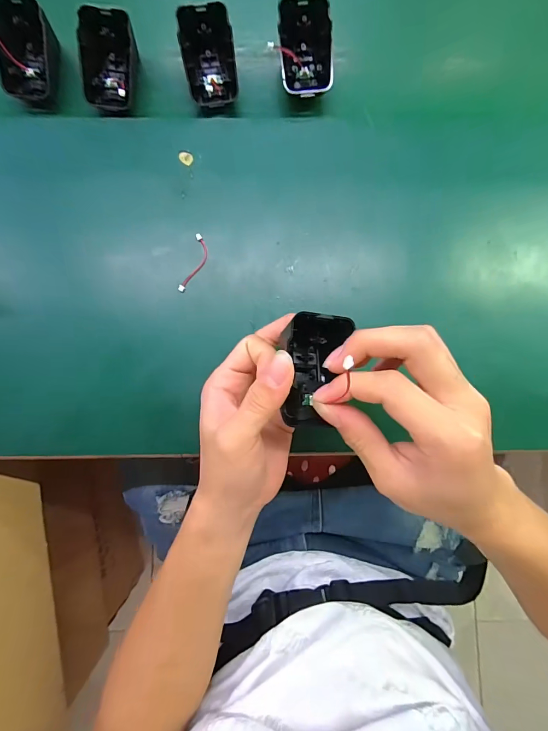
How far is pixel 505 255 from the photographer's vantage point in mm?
311

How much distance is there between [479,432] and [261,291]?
200 mm

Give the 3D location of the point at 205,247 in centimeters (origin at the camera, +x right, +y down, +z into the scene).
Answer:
(-6.0, -10.3, 30.6)

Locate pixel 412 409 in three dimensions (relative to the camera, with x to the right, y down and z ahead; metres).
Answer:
(0.068, 0.022, 0.170)

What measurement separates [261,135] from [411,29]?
63.9cm

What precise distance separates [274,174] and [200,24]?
0.131m

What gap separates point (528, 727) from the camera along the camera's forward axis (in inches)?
33.89

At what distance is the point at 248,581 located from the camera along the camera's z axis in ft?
1.208

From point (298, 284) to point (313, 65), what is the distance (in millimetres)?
200

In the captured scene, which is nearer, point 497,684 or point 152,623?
point 152,623

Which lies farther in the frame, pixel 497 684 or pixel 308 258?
pixel 497 684

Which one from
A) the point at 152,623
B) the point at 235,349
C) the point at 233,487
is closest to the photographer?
the point at 233,487

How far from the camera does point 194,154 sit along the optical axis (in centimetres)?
31.2

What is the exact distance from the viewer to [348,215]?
313 mm

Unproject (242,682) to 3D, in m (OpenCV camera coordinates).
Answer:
(-0.027, 0.263, 0.290)

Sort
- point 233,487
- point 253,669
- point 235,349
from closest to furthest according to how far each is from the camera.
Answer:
point 233,487 → point 235,349 → point 253,669

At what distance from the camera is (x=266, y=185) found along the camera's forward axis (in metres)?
0.309

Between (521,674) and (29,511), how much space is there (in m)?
1.224

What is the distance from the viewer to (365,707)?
26.7 cm

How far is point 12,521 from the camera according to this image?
346 millimetres

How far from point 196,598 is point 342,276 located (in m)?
0.281

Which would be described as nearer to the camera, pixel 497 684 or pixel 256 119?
pixel 256 119

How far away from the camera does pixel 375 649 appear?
29.1 centimetres
